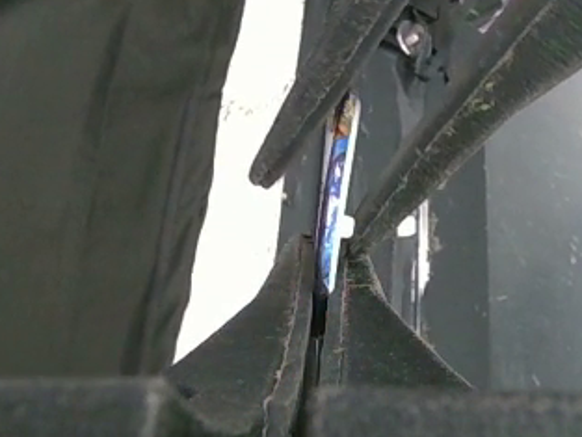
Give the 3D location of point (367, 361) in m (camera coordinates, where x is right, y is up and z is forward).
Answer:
(0.009, -0.017, 0.086)

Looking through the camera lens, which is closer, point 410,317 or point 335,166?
point 335,166

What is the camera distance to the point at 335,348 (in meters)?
0.090

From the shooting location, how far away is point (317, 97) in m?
0.109

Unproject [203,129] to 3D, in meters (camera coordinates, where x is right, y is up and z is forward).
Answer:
(-0.044, 0.046, 0.377)

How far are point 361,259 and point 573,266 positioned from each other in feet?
1.477

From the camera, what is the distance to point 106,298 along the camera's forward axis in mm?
329

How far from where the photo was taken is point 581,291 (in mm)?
527

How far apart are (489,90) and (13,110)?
0.270 metres

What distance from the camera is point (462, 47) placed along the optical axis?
0.514m

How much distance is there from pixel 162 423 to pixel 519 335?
469mm

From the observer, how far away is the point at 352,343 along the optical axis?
92 mm

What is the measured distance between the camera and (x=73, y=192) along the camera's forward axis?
331 millimetres

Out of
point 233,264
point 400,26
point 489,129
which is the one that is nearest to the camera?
point 489,129

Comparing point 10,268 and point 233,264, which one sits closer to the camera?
point 10,268

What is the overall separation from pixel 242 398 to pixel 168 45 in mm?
325

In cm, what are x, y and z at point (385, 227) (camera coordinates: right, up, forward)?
(1.6, -0.1, 12.0)

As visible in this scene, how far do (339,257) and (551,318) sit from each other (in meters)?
0.417

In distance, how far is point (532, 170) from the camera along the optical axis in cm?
52.9

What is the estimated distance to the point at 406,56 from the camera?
1.565ft

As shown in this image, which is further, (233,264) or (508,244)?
(508,244)

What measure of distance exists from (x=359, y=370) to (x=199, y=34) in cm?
33.1

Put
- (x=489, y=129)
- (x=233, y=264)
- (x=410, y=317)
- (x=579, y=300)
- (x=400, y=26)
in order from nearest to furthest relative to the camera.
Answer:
(x=489, y=129) → (x=233, y=264) → (x=410, y=317) → (x=400, y=26) → (x=579, y=300)
